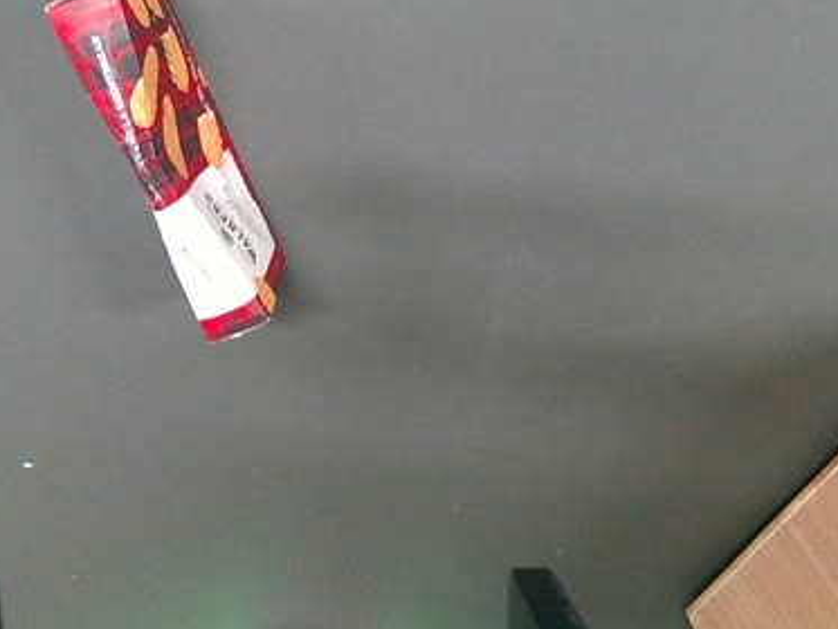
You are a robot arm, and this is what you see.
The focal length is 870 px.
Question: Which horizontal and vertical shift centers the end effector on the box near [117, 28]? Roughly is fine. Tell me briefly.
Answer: 89 mm left and 144 mm up in the tool frame.

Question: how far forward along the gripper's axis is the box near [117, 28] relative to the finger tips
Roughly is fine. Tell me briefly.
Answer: About 327 mm along the axis.

